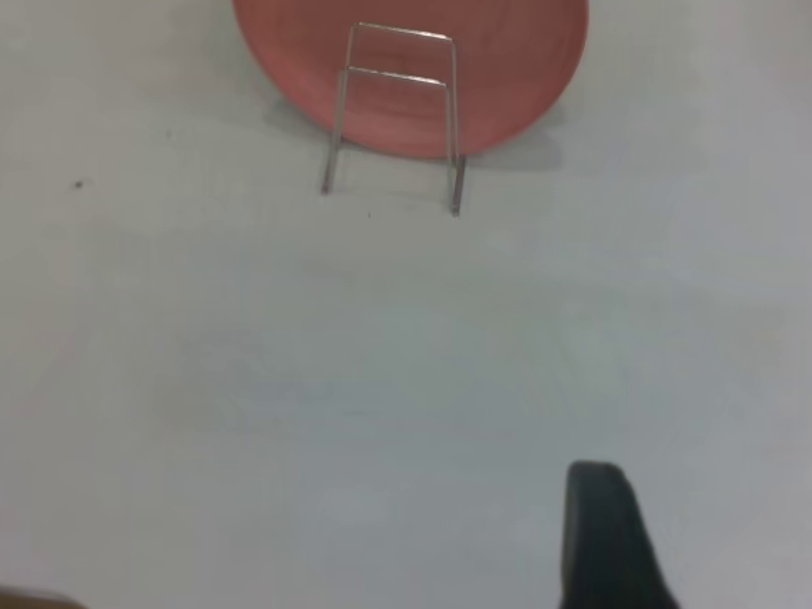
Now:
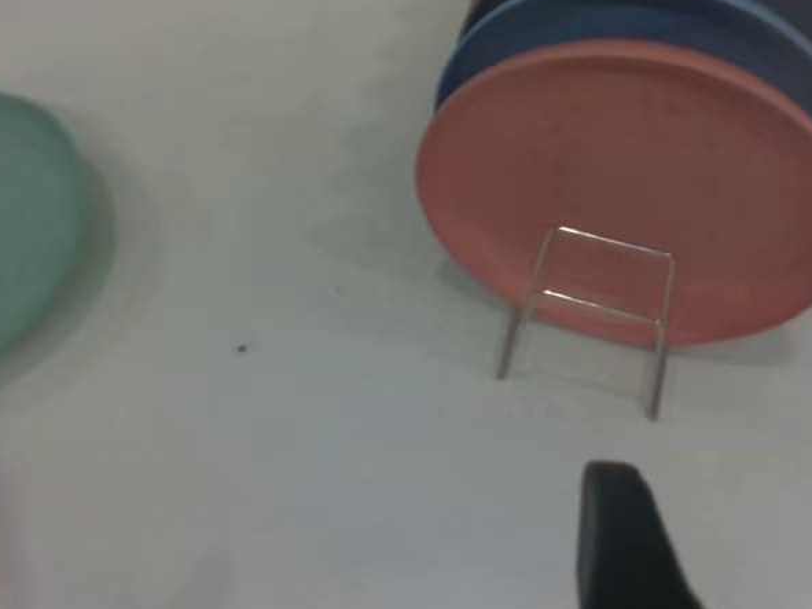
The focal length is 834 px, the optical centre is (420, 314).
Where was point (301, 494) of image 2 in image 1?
[146, 295]
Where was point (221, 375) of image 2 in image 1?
[61, 207]
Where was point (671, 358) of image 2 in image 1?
[468, 168]
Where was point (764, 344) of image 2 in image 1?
[541, 155]
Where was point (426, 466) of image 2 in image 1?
[262, 265]
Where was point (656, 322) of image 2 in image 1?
[451, 133]
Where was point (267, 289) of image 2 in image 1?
[100, 136]
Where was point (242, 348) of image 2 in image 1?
[78, 184]
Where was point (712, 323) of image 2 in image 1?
[495, 127]
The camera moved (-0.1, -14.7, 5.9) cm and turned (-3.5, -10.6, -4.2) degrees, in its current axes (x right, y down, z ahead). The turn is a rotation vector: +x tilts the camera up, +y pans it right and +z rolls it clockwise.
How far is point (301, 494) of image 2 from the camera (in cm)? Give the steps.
In image 1: (146, 295)
Lens distortion: small
With the camera's turn undone = (146, 295) rotated by (3.5, 10.6, 4.2) degrees = (312, 232)
Disparity in y = 232 - 494 = -262 px
Pixels from centre = 232 - 314 = -82 px
Depth = (focal length · move down - pixels from centre · move ahead) / disparity = (834 · (-14.7) - (-82) · 5.9) / (-262) = (-12259.8 - (-483.8)) / (-262) = -11776 / (-262) = 44.9 cm
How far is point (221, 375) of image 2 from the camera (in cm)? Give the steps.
In image 1: (61, 207)
Lens distortion: small
With the camera's turn undone = (61, 207) rotated by (3.5, 10.6, 4.2) degrees = (239, 143)
Disparity in y = 143 - 375 = -232 px
Pixels from centre = 143 - 314 = -171 px
Depth = (focal length · move down - pixels from centre · move ahead) / disparity = (834 · (-14.7) - (-171) · 5.9) / (-232) = (-12259.8 - (-1008.9)) / (-232) = -11250.9 / (-232) = 48.5 cm
